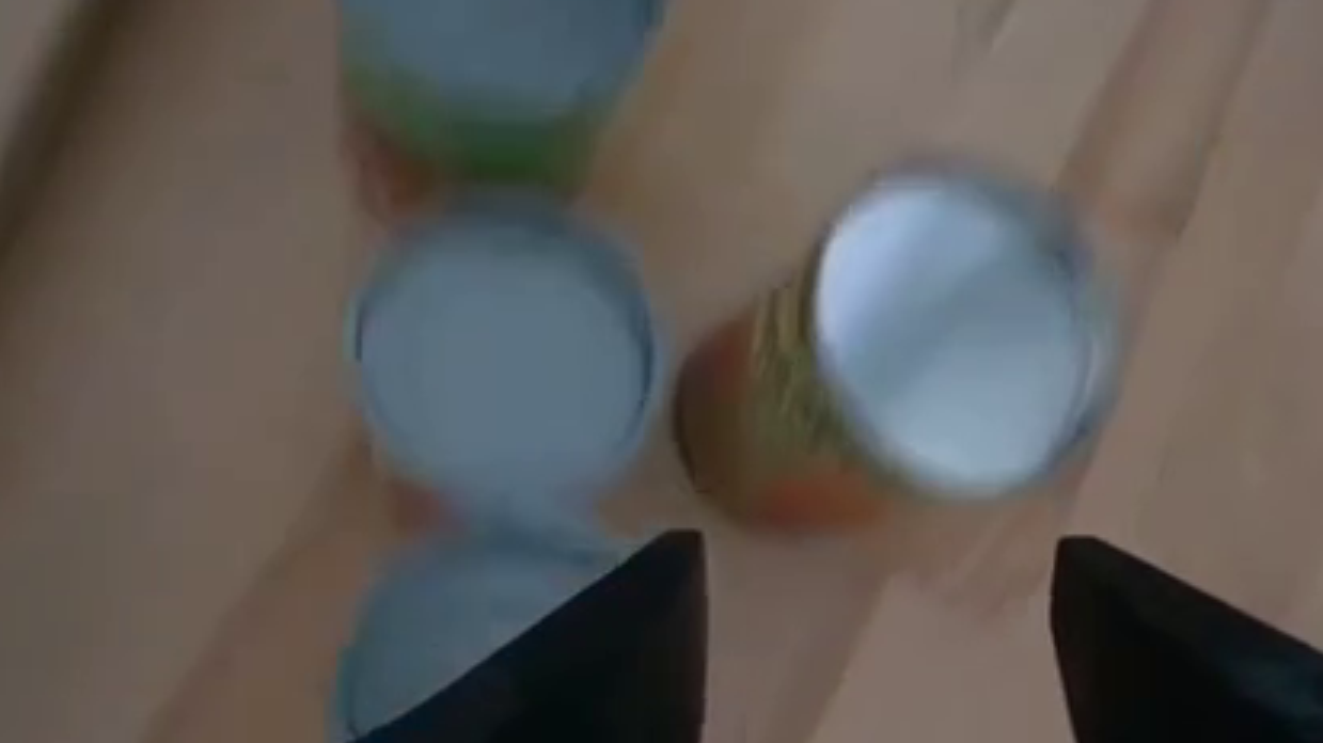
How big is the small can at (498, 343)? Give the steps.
True size ~ 6.5 cm
Edge pixels: (448, 217), (565, 508)
Apparent size = sqrt((565 - 448)**2 + (508 - 217)**2) = 314 px
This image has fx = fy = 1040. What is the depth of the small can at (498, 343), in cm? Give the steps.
Distance from the camera = focal length * true size / apparent size = 1040 * 6.5 / 314 = 21.5 cm
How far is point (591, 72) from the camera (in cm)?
20.4
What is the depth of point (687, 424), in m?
0.273
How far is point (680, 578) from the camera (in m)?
0.093
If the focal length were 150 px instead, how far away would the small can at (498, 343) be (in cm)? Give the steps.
Distance from the camera = focal length * true size / apparent size = 150 * 6.5 / 314 = 3.1 cm
